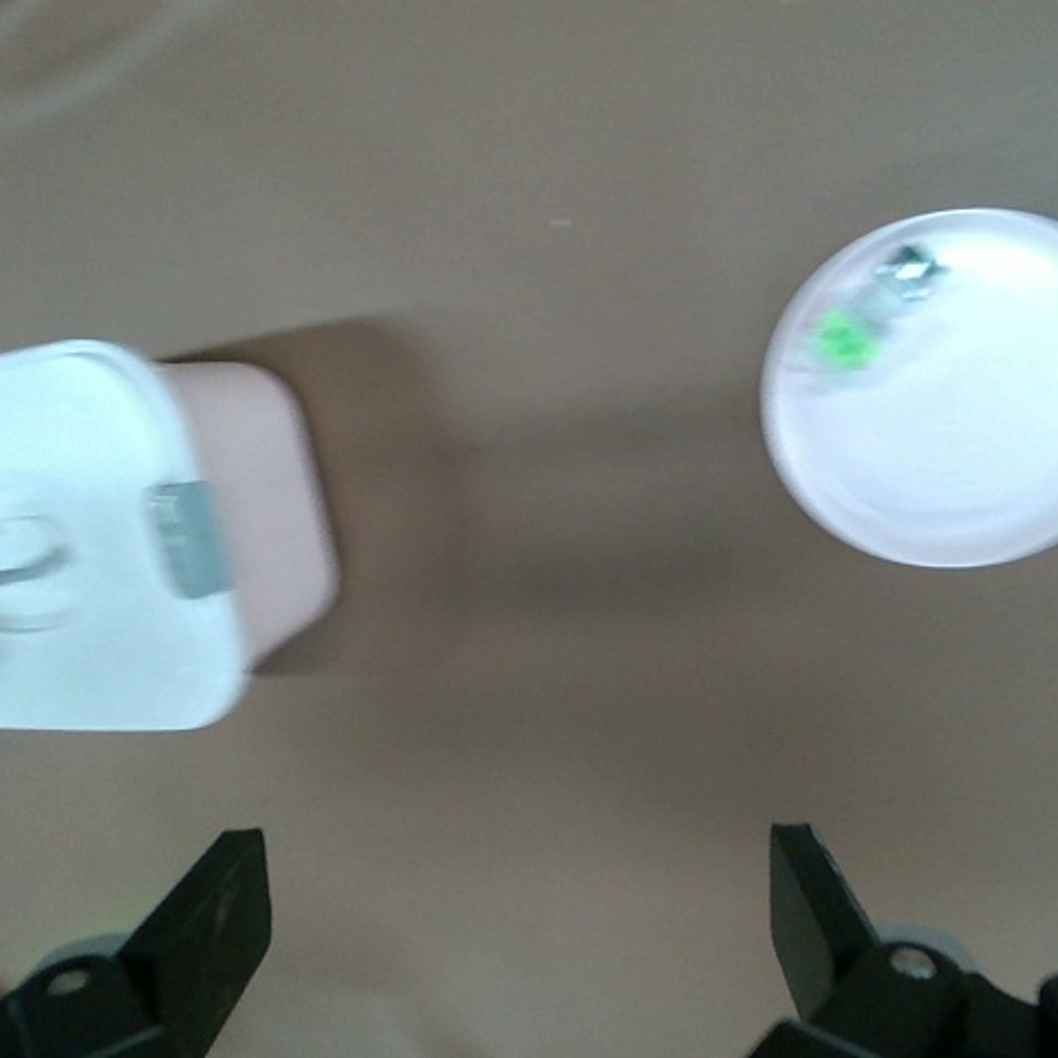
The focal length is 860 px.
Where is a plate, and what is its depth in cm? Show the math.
Position in the image: (964, 413)
Opposite edges: (964, 210), (964, 565)
Size in the image = 565 - 210 = 355 px
Real size: about 18.4 cm
Distance = focal length * real size / size in the image = 860 * 18.4 / 355 = 44.6 cm
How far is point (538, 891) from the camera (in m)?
0.644
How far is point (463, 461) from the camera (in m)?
0.573
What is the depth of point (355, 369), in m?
0.586
